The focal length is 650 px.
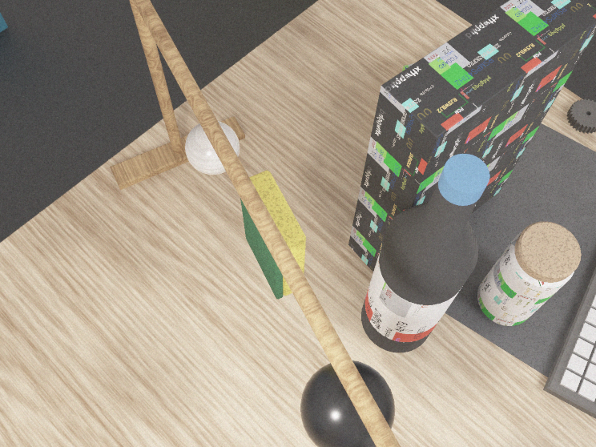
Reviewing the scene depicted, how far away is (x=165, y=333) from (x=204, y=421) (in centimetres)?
10.1

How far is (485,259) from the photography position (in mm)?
722

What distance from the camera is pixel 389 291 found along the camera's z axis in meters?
0.55

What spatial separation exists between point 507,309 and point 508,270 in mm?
63

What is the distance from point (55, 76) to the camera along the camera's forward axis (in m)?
1.84

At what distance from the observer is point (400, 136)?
49.3 centimetres

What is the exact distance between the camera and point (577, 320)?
0.68 m

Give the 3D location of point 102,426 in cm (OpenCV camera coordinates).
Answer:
(-19.1, 19.9, 63.7)

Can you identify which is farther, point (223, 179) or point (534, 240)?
point (223, 179)

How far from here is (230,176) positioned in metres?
0.46

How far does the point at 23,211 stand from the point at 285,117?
3.567 feet

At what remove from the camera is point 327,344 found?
1.318 feet

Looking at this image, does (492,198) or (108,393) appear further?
(492,198)

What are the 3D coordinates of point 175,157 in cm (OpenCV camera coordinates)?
(-14.4, -7.8, 76.1)

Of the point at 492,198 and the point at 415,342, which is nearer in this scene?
the point at 415,342

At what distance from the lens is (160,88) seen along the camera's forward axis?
2.144ft

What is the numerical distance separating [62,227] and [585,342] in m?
0.58
